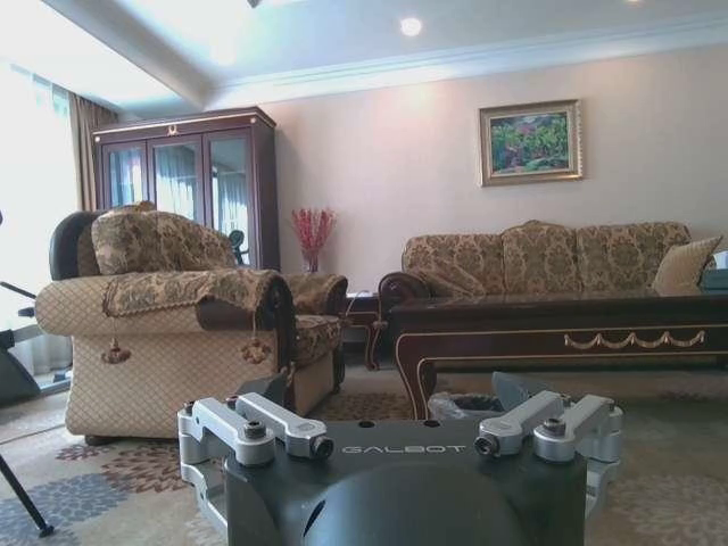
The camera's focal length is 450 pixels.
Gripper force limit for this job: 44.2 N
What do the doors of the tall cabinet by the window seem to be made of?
Dark wood with glass panels
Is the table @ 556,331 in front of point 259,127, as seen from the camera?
Yes.
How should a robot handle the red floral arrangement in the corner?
Gently, keeping it upright
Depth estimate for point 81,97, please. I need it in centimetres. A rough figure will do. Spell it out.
Three hundred eighty-six centimetres.
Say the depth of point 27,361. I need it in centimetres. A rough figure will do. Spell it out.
Three hundred three centimetres.
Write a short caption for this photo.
A robot gripper faces a living room with ornate furniture and a framed painting.
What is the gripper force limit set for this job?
44.2 N
